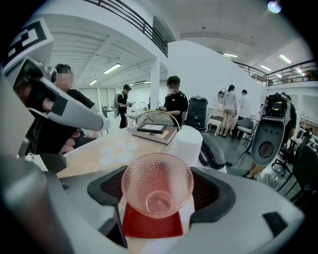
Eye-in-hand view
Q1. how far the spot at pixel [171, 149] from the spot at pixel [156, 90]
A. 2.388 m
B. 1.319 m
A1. A. 2.388 m

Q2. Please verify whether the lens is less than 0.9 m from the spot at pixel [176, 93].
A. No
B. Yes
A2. A. No

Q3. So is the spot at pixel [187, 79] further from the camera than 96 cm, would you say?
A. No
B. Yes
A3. B. Yes

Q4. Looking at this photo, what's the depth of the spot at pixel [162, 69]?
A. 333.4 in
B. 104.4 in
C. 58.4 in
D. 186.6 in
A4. B. 104.4 in

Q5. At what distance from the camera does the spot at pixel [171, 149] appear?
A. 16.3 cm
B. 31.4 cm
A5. B. 31.4 cm

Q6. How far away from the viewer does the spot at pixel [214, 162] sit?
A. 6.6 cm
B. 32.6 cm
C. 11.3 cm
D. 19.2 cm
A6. D. 19.2 cm

